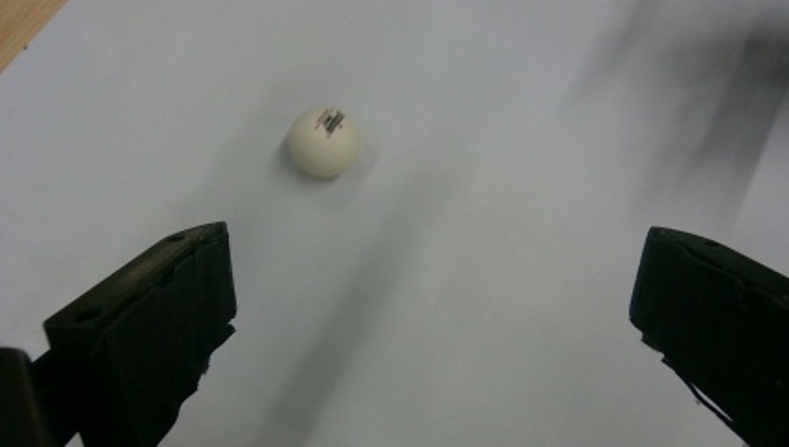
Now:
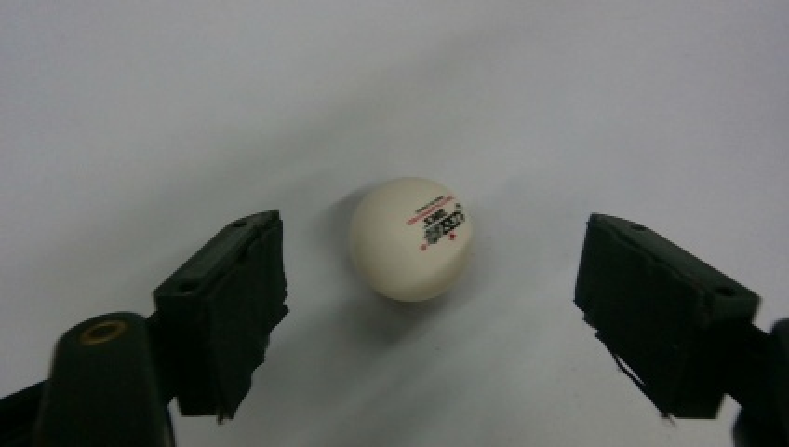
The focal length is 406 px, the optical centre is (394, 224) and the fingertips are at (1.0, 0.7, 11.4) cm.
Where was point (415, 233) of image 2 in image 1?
[321, 131]
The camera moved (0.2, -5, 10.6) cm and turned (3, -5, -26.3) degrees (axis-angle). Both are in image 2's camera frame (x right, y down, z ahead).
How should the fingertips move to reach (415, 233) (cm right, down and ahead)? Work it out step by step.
In image 1: (321, 131)
Lens distortion: small
With the camera's turn undone = (321, 131) rotated by (-3, 5, 26.3) degrees = (399, 139)
Shift in y = 139 - 233 = -94 px
Pixels from centre = 139 - 224 = -85 px
Depth = (focal length · move down - pixels from centre · move ahead) / shift = (406 · (-5) - (-85) · 10.6) / (-94) = (-2030 - (-901)) / (-94) = -1129 / (-94) = 12.0 cm
Right of the camera = (x - centre x) · depth / focal length = (415 - 394) · 12.0 / 406 = 0.6 cm
Down from the camera = (y - centre y) · depth / focal length = (233 - 224) · 12.0 / 406 = 0.3 cm
Offset = (right, down, depth) - fingertips = (0.6, 0.3, 12.0) - (1.0, 0.7, 11.4) = (-0.4, -0.4, 0.6) cm
If I closed now, would that point be between the fingertips? maybe
